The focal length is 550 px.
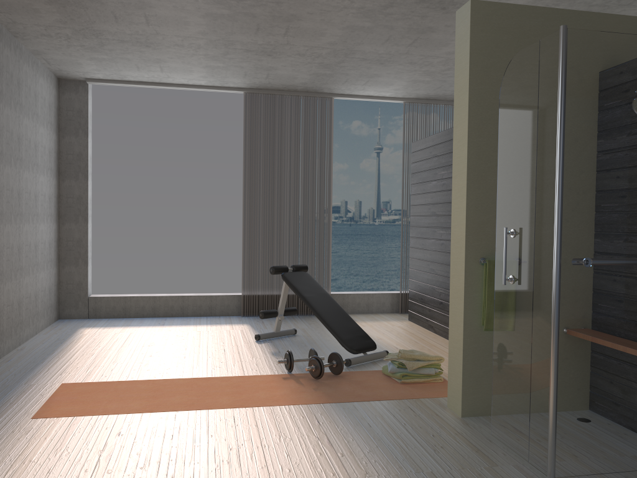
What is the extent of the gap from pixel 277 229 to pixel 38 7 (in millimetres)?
3500

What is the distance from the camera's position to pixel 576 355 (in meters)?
2.54

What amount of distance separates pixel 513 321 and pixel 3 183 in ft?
13.6

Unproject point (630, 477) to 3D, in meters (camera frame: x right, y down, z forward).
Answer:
(1.47, 1.12, 2.60)

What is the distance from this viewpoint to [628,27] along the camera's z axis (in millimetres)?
3500

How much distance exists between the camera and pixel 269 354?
4.88 meters

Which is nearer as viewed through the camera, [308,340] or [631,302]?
[631,302]

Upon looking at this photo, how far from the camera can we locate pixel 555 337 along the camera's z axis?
8.25 ft

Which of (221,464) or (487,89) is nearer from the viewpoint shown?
(221,464)

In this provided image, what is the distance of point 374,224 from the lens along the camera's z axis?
120 feet

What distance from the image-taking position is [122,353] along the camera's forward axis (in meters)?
4.85

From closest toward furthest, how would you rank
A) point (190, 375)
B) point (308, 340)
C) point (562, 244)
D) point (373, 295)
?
1. point (562, 244)
2. point (190, 375)
3. point (308, 340)
4. point (373, 295)

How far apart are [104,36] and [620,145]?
4188mm

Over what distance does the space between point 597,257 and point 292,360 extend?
2.41 m

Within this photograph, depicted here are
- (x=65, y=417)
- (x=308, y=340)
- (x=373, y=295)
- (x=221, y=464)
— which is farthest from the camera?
(x=373, y=295)

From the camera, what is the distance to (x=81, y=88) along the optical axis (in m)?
6.37

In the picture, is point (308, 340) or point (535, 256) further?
point (308, 340)

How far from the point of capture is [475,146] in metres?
3.32

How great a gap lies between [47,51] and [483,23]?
412 centimetres

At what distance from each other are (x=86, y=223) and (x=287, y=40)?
3296 mm

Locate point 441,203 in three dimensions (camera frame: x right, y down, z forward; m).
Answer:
(1.29, -0.37, 5.79)

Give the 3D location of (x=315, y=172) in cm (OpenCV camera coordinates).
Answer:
(-3, -84, 689)

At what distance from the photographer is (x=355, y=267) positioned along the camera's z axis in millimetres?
37056
